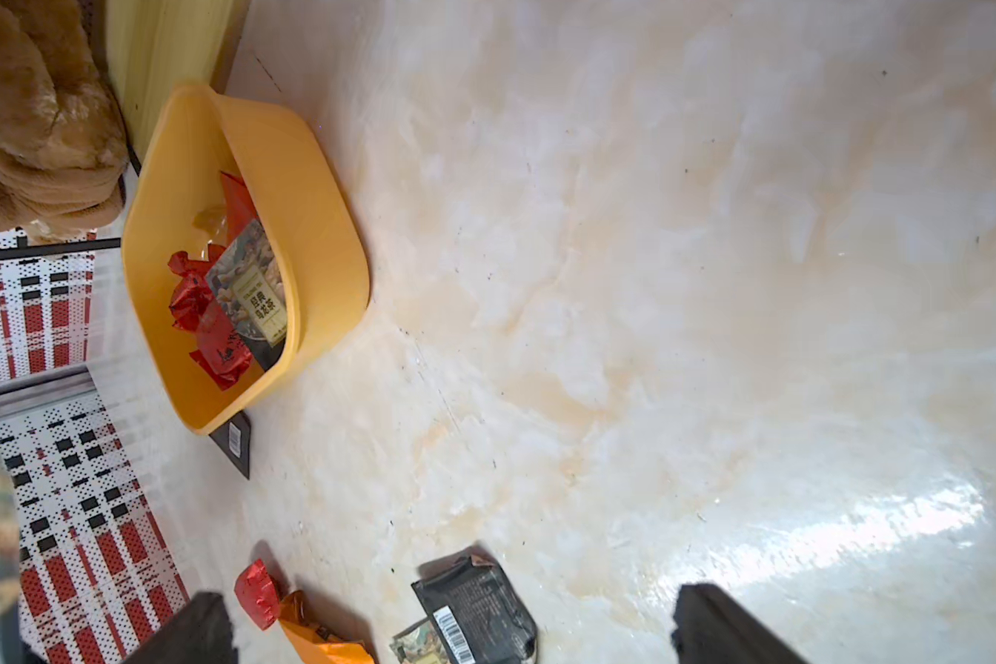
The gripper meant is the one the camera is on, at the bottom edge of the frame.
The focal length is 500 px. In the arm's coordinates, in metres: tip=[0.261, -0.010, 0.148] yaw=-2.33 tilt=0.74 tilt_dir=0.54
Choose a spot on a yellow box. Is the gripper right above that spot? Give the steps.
Yellow box: at (308, 170)
Where the gripper would land: (690, 403)
Error right in the picture ~ -0.201 m
Error up in the picture ~ 0.087 m
Picture right, in the arm's axes = (cos(yaw), sin(yaw)) = (cos(-2.33), sin(-2.33)) = (-0.688, -0.725)
Picture up, in the arm's axes = (-sin(yaw), cos(yaw)) = (0.725, -0.688)
Move = error right * picture right + error up * picture up = -0.201 * (-0.688, -0.725) + 0.087 * (0.725, -0.688) = (0.201, 0.086) m
Target = tip + move = (0.261, -0.010) + (0.201, 0.086) = (0.462, 0.076) m
Distance to move = sqrt(0.201**2 + 0.086**2) = 0.219 m
Lined up (within 0.02 m)? 0.219 >= 0.02, so no
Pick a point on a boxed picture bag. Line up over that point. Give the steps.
Boxed picture bag: at (251, 284)
Where the gripper would land: (690, 403)
Error right in the picture ~ -0.280 m
Error up in the picture ~ 0.019 m
Picture right, in the arm's axes = (cos(yaw), sin(yaw)) = (cos(-2.33), sin(-2.33)) = (-0.688, -0.725)
Picture up, in the arm's axes = (-sin(yaw), cos(yaw)) = (0.725, -0.688)
Move = error right * picture right + error up * picture up = -0.280 * (-0.688, -0.725) + 0.019 * (0.725, -0.688) = (0.206, 0.190) m
Target = tip + move = (0.261, -0.010) + (0.206, 0.190) = (0.467, 0.180) m
Distance to move = sqrt(0.206**2 + 0.190**2) = 0.280 m
Already lined up (within 0.02 m)? 0.280 >= 0.02, so no
